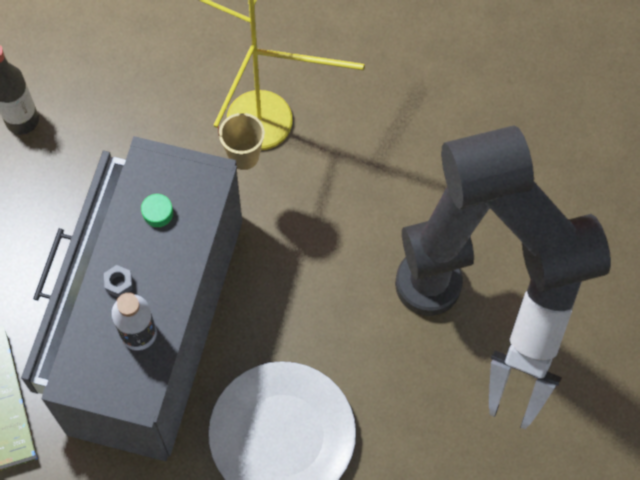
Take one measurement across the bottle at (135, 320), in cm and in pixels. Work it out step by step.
Actual span ≈ 5.1 cm
Edges: (116, 327), (151, 315)
Span in the image = √((151 − 116)² + (327 − 315)²) = 37 px
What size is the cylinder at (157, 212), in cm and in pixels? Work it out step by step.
Actual span ≈ 5.0 cm
Edges: (157, 194), (157, 226)
Span in the image = 226 − 194 = 32 px
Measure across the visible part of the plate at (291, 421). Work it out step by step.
Actual span ≈ 22.4 cm
Edges: (210, 421), (353, 421)
Span in the image = 353 − 210 = 143 px
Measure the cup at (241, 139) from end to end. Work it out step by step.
Actual span ≈ 8.9 cm
Edges: (241, 113), (241, 169)
Span in the image = 169 − 113 = 56 px
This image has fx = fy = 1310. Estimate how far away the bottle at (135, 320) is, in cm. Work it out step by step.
Distance = focal length × actual span / span in the image = 1310 × 5.1 / 37 = 180.6 cm
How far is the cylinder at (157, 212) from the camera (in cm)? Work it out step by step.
Distance = focal length × actual span / span in the image = 1310 × 5.0 / 32 = 204.7 cm
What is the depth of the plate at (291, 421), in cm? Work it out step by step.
Distance = focal length × actual span / span in the image = 1310 × 22.4 / 143 = 205.2 cm
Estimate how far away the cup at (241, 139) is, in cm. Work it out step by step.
Distance = focal length × actual span / span in the image = 1310 × 8.9 / 56 = 208.2 cm
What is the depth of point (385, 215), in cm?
221.2
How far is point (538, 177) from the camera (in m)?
2.24
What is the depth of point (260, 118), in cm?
225.8
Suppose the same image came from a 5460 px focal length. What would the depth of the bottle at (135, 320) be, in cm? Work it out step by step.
Distance = focal length × actual span / span in the image = 5460 × 5.1 / 37 = 752.6 cm
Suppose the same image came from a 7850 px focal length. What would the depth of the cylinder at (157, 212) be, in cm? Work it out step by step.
Distance = focal length × actual span / span in the image = 7850 × 5.0 / 32 = 1226.6 cm
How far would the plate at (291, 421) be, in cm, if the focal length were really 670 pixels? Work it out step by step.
Distance = focal length × actual span / span in the image = 670 × 22.4 / 143 = 105.0 cm
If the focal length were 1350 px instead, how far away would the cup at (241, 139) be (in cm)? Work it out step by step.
Distance = focal length × actual span / span in the image = 1350 × 8.9 / 56 = 214.6 cm
